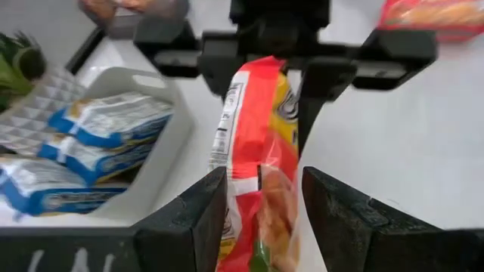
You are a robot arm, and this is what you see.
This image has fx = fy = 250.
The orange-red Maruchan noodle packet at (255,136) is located 2.1 centimeters from the end effector's fingertips.
